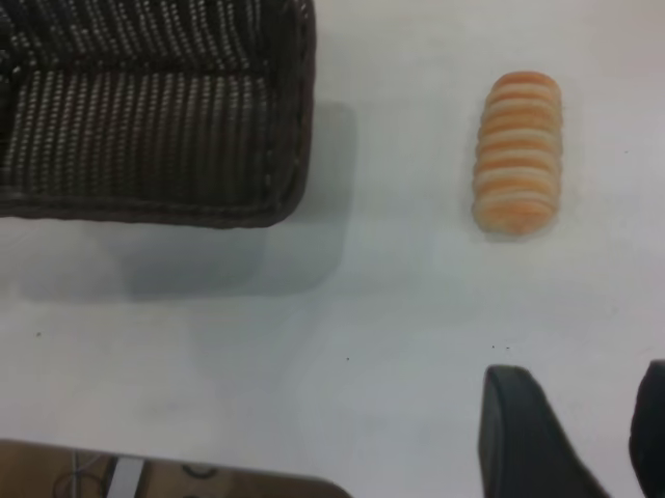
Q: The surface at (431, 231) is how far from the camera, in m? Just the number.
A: 0.502
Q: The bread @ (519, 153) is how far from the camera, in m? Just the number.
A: 0.476
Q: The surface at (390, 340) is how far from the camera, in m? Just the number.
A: 0.465
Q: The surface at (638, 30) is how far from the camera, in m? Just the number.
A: 0.551
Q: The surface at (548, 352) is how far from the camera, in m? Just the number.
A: 0.436
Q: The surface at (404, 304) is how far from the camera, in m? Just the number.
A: 0.476
